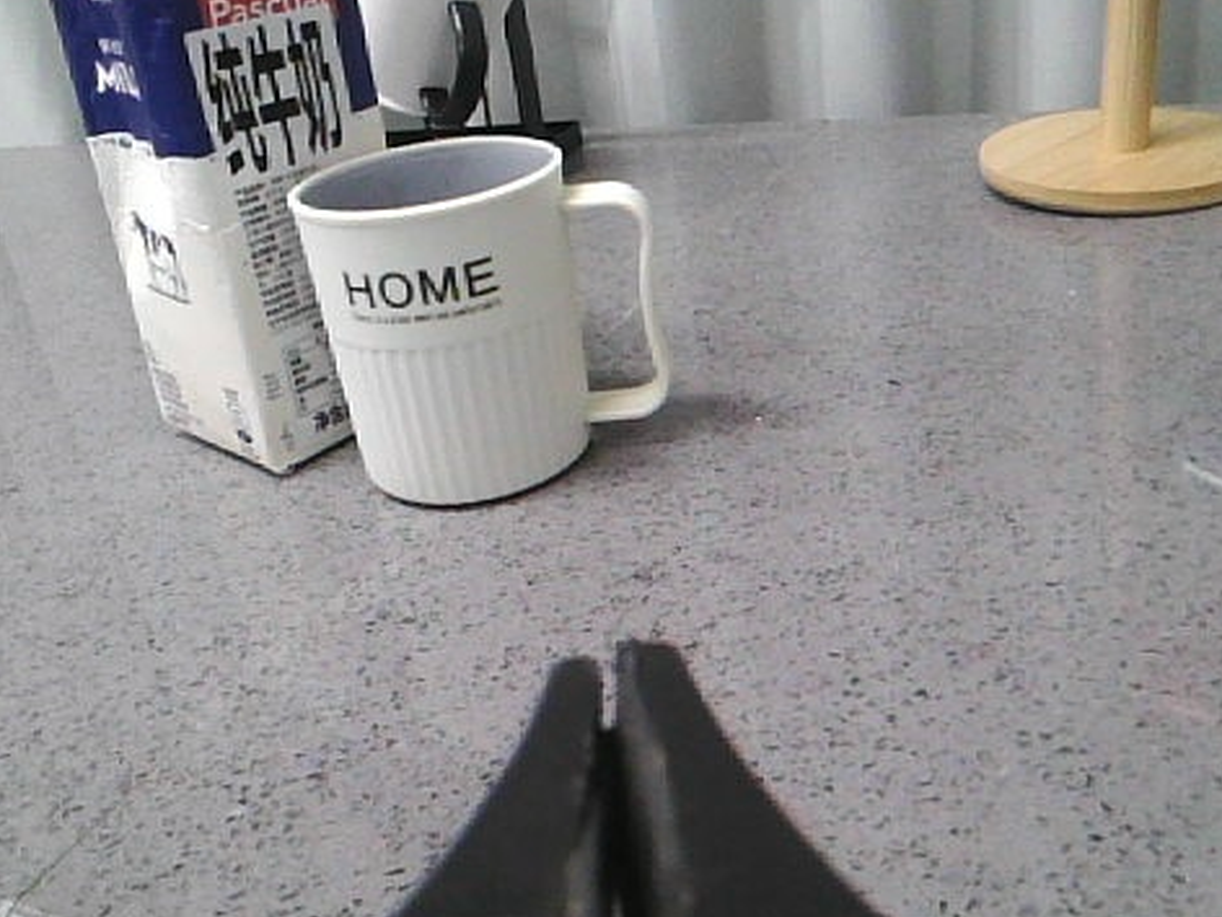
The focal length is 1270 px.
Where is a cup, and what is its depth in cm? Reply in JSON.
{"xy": [436, 239], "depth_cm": 34.9}
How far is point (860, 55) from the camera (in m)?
0.758
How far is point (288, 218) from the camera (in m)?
0.401
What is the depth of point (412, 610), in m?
0.346
